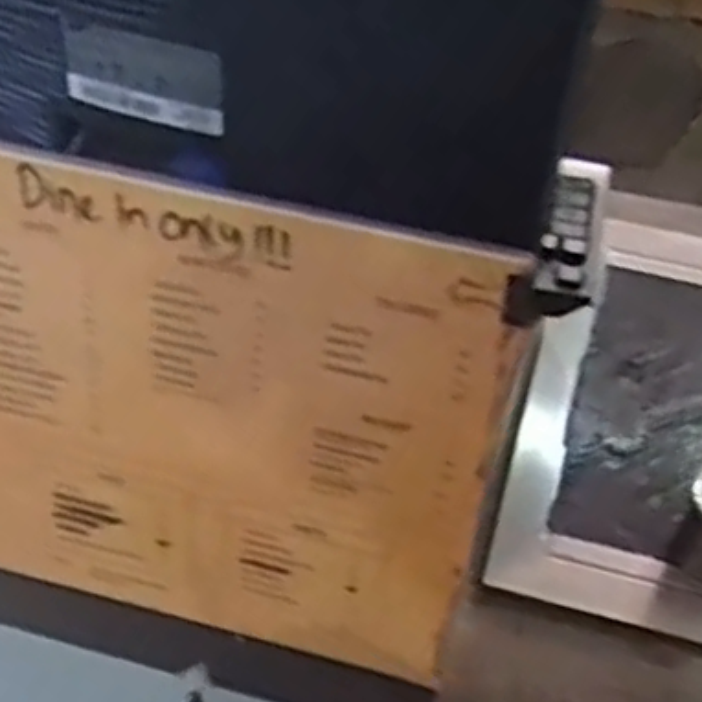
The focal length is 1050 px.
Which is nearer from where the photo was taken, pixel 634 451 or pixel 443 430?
pixel 443 430

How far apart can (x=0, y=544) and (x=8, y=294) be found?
0.633 feet

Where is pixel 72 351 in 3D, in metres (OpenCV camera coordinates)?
(-0.156, 0.002, 0.594)

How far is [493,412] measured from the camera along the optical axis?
541 millimetres

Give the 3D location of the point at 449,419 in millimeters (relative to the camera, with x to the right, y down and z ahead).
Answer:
(52, 37, 549)

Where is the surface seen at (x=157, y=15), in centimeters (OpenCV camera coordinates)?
(-9.6, -16.5, 54.5)

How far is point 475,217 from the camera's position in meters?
0.581

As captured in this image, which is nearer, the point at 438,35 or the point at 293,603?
the point at 438,35

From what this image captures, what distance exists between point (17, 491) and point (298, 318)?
24.5cm

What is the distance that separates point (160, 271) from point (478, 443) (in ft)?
0.619

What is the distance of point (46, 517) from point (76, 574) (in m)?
0.047

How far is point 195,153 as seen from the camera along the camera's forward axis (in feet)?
1.957

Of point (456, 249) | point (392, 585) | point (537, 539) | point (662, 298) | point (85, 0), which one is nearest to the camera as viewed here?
point (456, 249)

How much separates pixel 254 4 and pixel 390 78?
0.241ft

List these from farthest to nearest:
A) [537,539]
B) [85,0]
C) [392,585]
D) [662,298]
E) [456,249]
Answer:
[662,298] → [537,539] → [392,585] → [85,0] → [456,249]

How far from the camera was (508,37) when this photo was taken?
1.618ft

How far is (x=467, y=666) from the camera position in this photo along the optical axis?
77.2 centimetres

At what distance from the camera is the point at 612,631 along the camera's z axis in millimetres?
784

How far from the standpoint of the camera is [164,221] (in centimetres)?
53.7

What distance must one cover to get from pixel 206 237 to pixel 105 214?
2.18 inches

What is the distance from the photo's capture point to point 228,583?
652 mm

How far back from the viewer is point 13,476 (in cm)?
65.5
